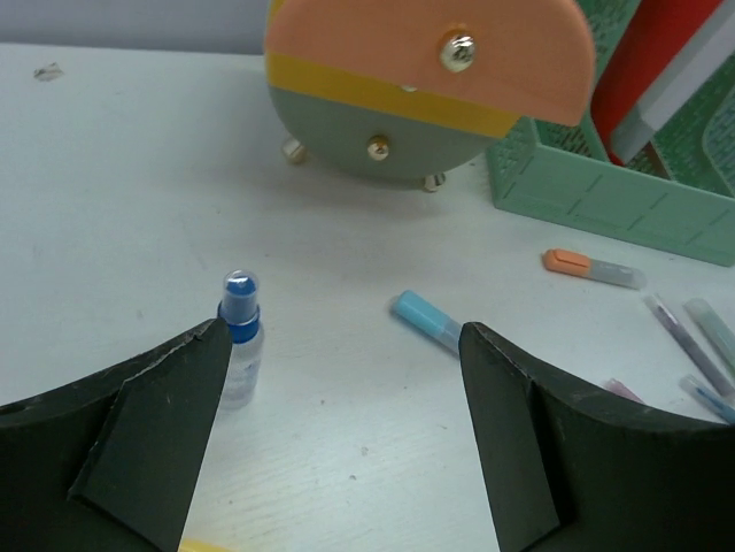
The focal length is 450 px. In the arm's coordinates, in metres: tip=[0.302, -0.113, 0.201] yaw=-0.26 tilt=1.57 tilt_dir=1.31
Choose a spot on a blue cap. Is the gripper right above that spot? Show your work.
Blue cap: pixel (238, 309)
Spot straight below the gripper: (276, 484)
Error right in the picture ≈ -0.038 m
Error up in the picture ≈ 0.047 m
Picture right, in the arm's axes = (cos(yaw), sin(yaw)) = (cos(-0.26), sin(-0.26)) = (0.966, -0.257)
Picture up, in the arm's axes = (-sin(yaw), cos(yaw)) = (0.257, 0.966)
Move = error right × picture right + error up × picture up = -0.038 × (0.966, -0.257) + 0.047 × (0.257, 0.966) = (-0.025, 0.055) m
New position = tip + move = (0.302, -0.113) + (-0.025, 0.055) = (0.277, -0.058) m
Length of the move = √((-0.025)² + 0.055²) = 0.060 m
Lined up (within 0.02 m)? 0.060 ≥ 0.02, so no
